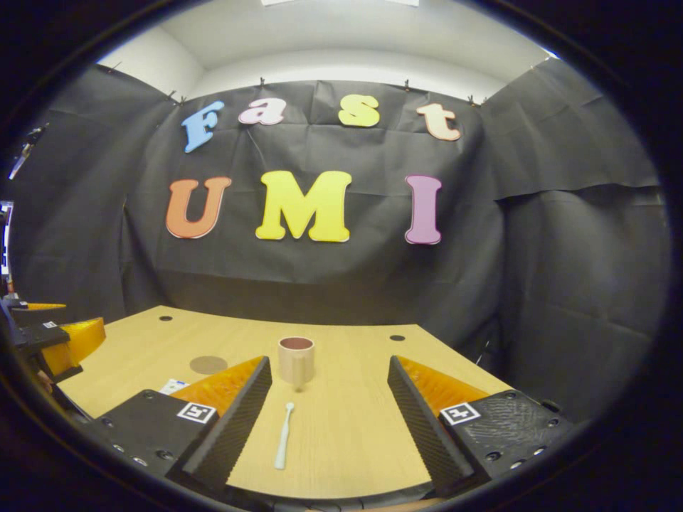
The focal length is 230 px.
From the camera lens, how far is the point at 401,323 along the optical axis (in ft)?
2.763

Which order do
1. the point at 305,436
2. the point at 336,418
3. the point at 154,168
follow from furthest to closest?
the point at 154,168
the point at 336,418
the point at 305,436

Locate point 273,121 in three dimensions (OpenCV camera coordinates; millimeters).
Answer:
(-282, -684, 851)

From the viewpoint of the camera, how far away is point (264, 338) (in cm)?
65.7

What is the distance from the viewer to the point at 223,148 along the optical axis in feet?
2.802

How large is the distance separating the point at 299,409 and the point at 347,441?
0.122m

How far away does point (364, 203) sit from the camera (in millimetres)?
843

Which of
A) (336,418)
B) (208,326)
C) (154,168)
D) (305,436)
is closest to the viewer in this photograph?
(305,436)

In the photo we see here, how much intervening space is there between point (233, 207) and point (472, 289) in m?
1.028

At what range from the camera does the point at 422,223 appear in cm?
84.3

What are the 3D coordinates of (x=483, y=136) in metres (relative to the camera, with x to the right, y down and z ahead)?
(0.722, -0.708, 0.881)

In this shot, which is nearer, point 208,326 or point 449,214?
point 208,326

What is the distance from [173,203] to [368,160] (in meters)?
0.857

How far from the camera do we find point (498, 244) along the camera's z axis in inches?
33.81

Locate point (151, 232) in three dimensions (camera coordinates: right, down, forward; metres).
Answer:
(-0.842, -0.150, 0.794)

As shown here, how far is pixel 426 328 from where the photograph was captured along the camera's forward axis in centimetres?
84.8

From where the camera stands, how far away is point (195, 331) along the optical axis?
617 mm

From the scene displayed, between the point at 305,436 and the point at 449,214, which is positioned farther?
the point at 449,214

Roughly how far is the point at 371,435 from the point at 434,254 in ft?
2.421

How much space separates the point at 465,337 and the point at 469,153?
932 mm

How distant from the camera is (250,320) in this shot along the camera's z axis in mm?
803

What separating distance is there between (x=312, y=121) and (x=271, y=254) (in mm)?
660

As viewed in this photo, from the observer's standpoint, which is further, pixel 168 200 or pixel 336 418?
pixel 168 200
